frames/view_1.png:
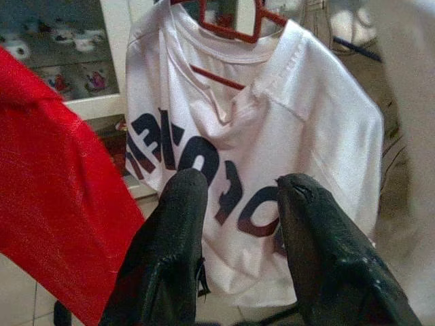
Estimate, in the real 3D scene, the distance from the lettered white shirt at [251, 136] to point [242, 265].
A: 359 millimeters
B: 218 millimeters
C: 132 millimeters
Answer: B
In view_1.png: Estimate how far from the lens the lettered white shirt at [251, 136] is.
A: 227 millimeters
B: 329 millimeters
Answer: B
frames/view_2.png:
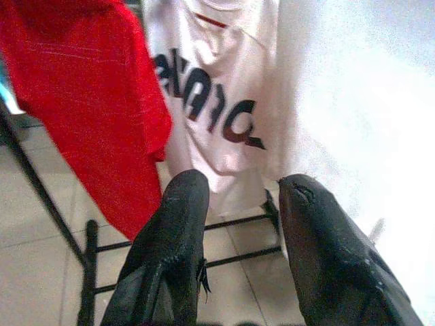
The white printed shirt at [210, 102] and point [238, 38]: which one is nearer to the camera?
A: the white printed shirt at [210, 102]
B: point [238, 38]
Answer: B
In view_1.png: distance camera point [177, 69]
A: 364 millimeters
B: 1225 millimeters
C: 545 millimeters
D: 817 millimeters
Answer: A
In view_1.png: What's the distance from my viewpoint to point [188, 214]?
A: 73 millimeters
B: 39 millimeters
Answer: A
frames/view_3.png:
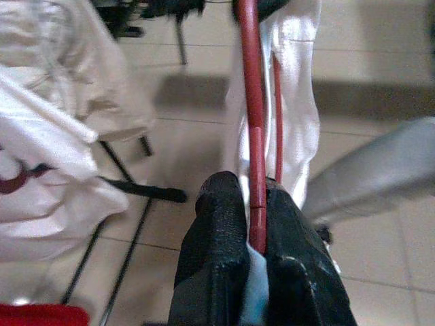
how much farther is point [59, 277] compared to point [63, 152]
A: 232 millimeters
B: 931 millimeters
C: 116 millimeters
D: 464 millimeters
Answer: D
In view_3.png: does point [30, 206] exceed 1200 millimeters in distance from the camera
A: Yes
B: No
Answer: B
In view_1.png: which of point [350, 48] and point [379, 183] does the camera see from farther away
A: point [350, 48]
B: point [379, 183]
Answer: A
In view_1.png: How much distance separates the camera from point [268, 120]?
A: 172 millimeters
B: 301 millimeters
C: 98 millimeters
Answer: B
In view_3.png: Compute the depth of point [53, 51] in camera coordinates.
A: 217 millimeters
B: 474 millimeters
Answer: B
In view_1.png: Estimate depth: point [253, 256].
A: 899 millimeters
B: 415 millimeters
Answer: B
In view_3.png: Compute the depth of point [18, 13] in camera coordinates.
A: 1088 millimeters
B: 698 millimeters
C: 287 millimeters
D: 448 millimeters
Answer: D
